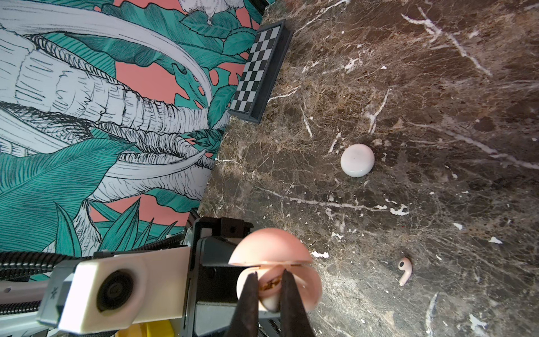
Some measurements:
Operator: What are the components, in m, of the vector that starts at the fingertips and ends at the wireless bluetooth earbuds? Use camera axes x right, y down, z forward.
Robot: [0.002, 0.010, 0.002]
